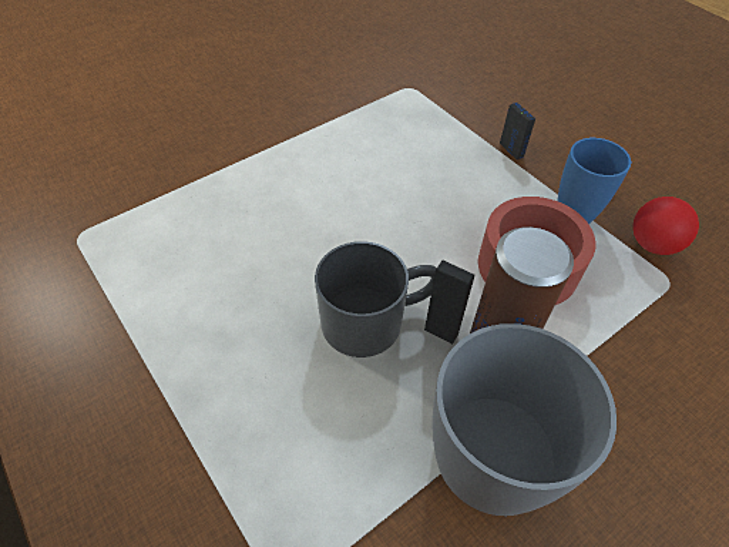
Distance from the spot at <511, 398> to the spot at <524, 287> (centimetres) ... 12.1 cm
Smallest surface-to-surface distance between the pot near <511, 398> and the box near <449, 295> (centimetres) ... 4.2 cm
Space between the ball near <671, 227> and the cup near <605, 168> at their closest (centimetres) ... 2.8 cm
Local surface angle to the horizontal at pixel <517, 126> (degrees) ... 90 degrees
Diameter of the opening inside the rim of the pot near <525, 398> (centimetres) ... 10.7 cm
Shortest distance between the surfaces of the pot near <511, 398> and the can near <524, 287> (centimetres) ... 0.9 cm
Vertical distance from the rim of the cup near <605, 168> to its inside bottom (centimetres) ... 7.3 cm
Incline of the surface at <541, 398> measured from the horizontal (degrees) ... 82 degrees
